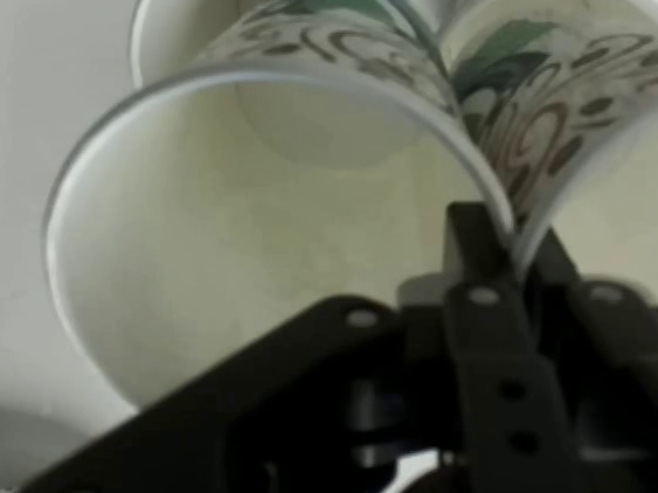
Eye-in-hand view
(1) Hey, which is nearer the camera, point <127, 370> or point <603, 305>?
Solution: point <603, 305>
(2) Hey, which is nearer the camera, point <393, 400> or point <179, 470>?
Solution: point <179, 470>
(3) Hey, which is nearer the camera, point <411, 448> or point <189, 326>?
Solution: point <411, 448>
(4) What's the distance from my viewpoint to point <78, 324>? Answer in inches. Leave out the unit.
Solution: 6.8
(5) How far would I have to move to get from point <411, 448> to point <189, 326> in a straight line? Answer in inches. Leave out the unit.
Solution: 3.2
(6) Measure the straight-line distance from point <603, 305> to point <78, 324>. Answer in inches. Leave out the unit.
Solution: 4.0
